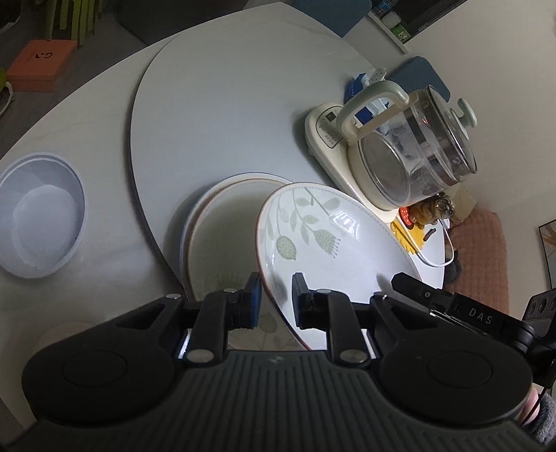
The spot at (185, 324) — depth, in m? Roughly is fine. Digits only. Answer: 0.09
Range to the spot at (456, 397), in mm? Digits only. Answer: 37
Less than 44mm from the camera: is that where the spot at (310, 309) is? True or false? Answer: False.
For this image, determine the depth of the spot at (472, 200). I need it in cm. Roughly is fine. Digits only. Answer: 156
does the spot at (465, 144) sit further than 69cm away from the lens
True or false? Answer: False.
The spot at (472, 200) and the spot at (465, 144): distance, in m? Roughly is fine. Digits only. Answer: 1.75
